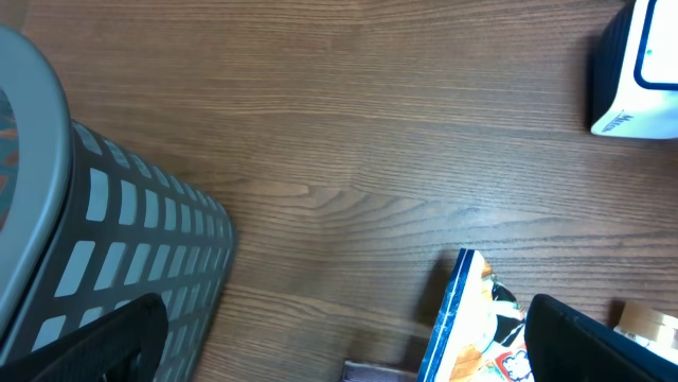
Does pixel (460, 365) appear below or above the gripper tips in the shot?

Below

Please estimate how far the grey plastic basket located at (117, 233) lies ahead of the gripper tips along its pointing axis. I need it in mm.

About 85 millimeters

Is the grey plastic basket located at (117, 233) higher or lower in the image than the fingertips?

Higher

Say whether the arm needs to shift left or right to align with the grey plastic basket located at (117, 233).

Left

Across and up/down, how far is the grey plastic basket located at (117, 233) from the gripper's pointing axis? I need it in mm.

120 millimeters to the left, 29 millimeters down

